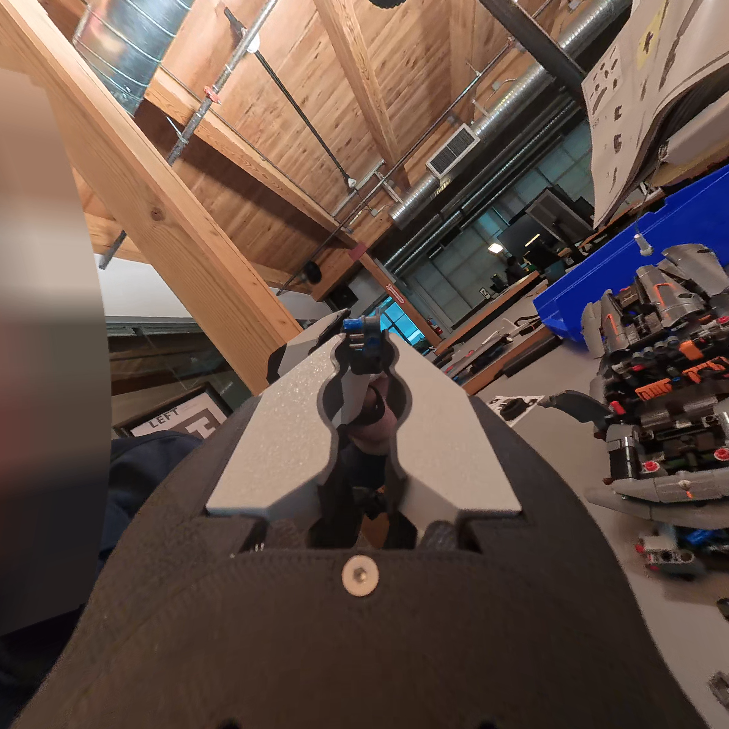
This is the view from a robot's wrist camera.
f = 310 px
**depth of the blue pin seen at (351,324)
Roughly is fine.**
0.13 m

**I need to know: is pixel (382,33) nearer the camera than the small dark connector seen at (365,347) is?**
no

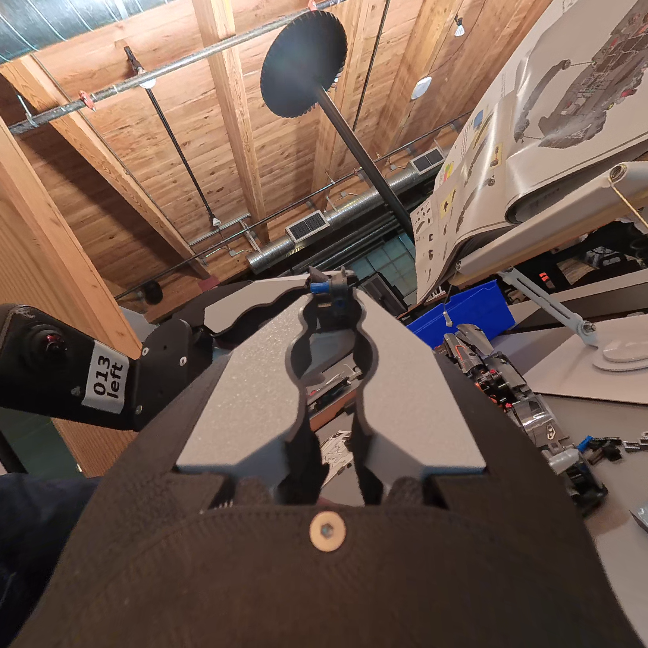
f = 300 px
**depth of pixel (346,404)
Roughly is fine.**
0.77 m

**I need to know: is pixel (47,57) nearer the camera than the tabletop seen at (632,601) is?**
no

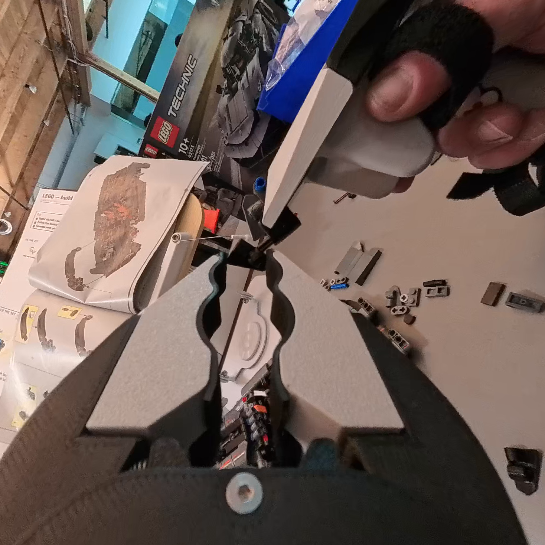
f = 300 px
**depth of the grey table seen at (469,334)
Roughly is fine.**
0.22 m

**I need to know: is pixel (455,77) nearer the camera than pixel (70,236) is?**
yes

